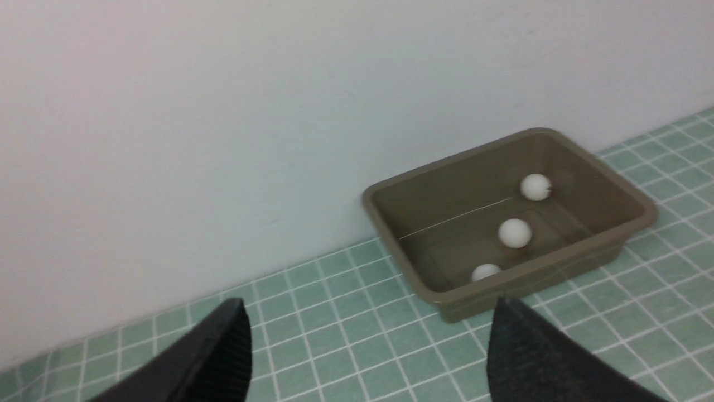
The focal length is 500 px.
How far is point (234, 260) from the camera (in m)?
0.69
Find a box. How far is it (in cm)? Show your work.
Position in the image: (563, 274)
Edges: (394, 261), (620, 175)
Apparent span = √((620 − 394)² + (261 − 175)²) = 242 px
Real span ≈ 30.3 cm
Depth = focal length × real span / apparent span = 500 × 30.3 / 242 = 62.6 cm
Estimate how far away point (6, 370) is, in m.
0.68
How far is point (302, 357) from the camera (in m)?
0.62
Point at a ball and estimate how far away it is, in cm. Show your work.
Position in the image: (515, 233)
Edges: (497, 233), (531, 233)
Apparent span = 531 − 497 = 34 px
Real span ≈ 4.3 cm
Depth = focal length × real span / apparent span = 500 × 4.3 / 34 = 63.2 cm
